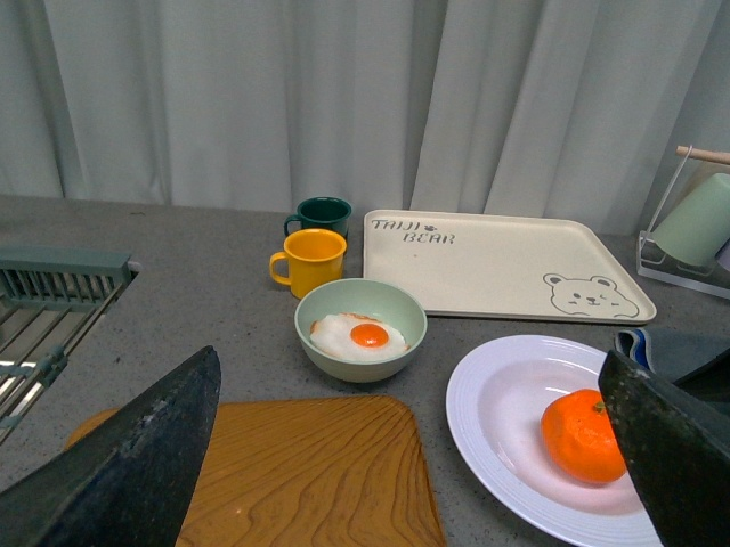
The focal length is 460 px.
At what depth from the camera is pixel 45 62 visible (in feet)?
2.207

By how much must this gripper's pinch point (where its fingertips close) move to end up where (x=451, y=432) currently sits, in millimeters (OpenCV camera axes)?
(62, 107, 273)

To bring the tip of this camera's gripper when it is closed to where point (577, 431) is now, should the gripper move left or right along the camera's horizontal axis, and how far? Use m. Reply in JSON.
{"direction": "right", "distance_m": 0.160}

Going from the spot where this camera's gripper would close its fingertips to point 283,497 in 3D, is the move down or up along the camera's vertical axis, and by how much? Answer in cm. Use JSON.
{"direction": "down", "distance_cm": 14.5}

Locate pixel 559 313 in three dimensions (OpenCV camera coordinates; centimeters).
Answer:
(24.7, 4.3, 57.3)

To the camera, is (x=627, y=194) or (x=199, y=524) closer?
(x=199, y=524)

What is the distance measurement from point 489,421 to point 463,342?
12.5cm

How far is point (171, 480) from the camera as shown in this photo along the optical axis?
0.260 feet

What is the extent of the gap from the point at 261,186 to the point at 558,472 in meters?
0.589

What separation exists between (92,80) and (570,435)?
2.498ft

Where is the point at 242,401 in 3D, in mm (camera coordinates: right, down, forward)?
(-115, 115, 431)

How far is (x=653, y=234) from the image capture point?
65.5cm

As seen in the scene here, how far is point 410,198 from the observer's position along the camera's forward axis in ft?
2.488

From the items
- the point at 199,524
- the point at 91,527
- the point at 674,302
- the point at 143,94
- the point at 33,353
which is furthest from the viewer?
the point at 143,94

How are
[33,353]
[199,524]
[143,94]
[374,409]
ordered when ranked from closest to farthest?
[199,524], [374,409], [33,353], [143,94]

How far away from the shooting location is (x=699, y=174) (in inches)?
24.81

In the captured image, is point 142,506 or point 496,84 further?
point 496,84

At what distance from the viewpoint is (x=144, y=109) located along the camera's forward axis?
0.702 meters

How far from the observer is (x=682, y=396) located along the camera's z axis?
0.265 ft

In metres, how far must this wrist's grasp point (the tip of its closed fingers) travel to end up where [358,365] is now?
0.308

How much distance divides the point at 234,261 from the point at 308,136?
0.231 metres

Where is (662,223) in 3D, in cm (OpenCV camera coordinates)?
(42.4, -8.0, 64.2)

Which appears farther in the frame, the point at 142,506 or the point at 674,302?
the point at 674,302

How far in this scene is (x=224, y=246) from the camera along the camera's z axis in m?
0.674

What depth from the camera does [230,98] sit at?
67.3 centimetres

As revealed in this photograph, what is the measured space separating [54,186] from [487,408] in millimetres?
787

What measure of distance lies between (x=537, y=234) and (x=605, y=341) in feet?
0.817
